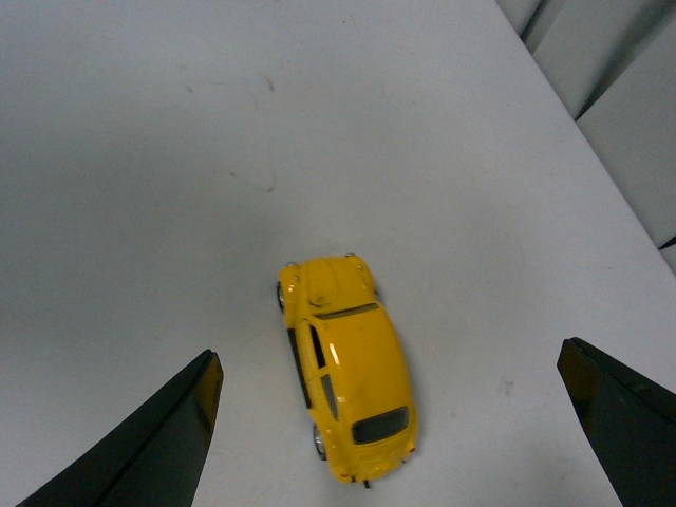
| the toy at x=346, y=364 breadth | 4.9 centimetres |
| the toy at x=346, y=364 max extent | 10.2 centimetres |
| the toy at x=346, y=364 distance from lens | 17.4 centimetres |
